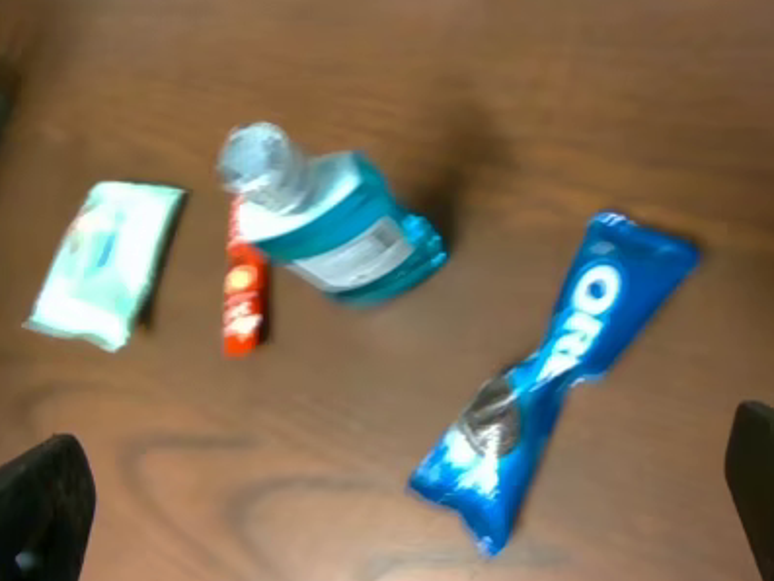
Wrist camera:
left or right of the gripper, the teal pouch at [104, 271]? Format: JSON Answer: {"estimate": "left"}
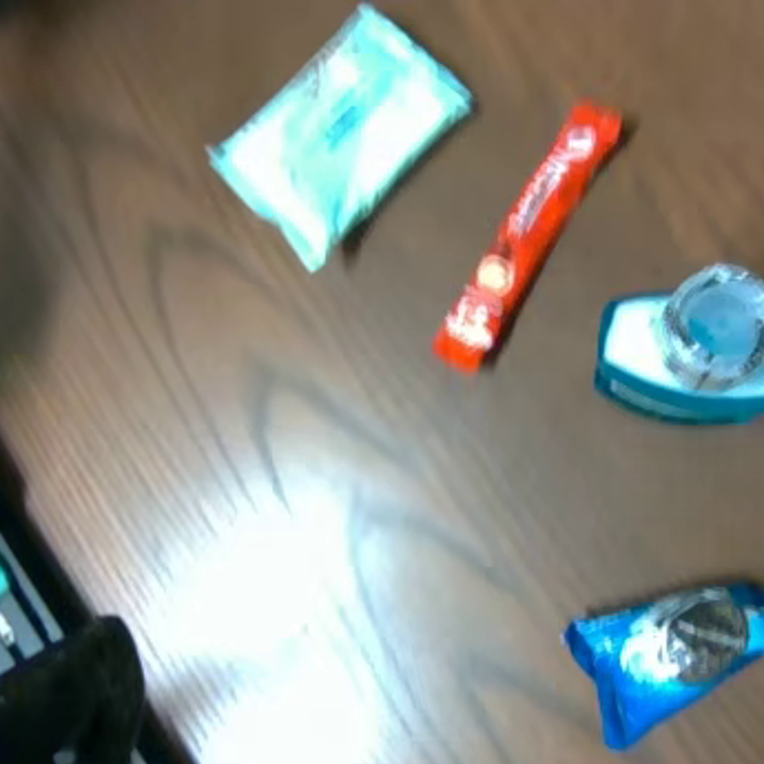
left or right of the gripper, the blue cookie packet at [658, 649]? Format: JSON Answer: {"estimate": "right"}
